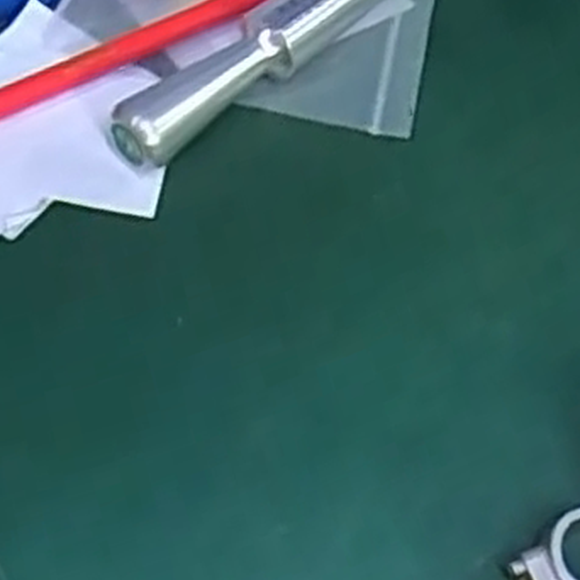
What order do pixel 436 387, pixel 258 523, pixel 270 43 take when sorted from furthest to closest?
pixel 270 43, pixel 436 387, pixel 258 523

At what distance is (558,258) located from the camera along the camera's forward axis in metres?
0.334

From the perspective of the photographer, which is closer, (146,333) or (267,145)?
(146,333)

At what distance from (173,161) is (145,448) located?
0.304 feet

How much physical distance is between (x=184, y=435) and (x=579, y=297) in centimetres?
12.7

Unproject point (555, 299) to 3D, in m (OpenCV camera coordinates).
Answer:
(0.080, 0.003, 0.325)

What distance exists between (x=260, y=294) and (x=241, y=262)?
1.2cm

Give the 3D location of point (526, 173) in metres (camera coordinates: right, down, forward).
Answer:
(0.076, -0.037, 0.347)

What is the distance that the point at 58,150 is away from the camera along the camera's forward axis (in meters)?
0.331

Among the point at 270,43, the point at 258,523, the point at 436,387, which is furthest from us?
the point at 270,43

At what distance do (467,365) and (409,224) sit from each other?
0.166 feet

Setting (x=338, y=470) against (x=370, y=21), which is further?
(x=370, y=21)

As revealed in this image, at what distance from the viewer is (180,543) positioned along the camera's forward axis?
27.4 cm

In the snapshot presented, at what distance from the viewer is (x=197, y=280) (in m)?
0.317

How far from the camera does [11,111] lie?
1.098ft

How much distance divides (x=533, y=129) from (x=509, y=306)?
6.6 centimetres

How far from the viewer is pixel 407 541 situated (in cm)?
28.0

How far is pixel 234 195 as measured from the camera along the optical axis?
13.17 inches

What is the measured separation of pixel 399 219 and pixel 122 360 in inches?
3.87

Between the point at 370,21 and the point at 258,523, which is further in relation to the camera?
the point at 370,21

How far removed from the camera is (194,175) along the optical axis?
33.4 centimetres

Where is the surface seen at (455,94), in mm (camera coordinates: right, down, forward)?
(54, -65, 357)

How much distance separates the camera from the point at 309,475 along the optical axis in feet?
0.948
